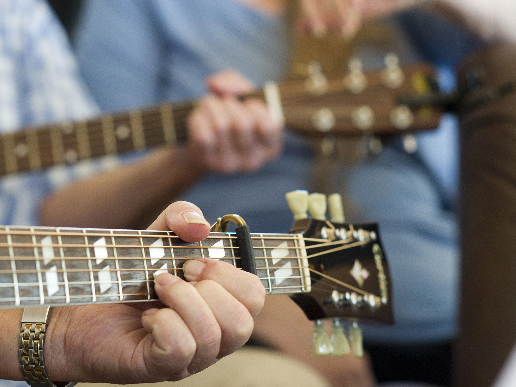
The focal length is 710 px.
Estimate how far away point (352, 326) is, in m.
0.509
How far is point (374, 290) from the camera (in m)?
0.521
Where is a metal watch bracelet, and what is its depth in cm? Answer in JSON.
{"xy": [37, 353], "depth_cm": 46.3}
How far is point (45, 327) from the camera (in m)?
0.471
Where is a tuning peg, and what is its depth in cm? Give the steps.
Pixel: (355, 339)
Edge pixels: (353, 321), (358, 357)
Size in pixels = sqrt((358 - 353)^2 + (357 - 321)^2) = 36 px
Actual size ≈ 2.6 cm
Depth = focal length * actual size / size in pixels = 710 * 2.6 / 36 = 51.3 cm
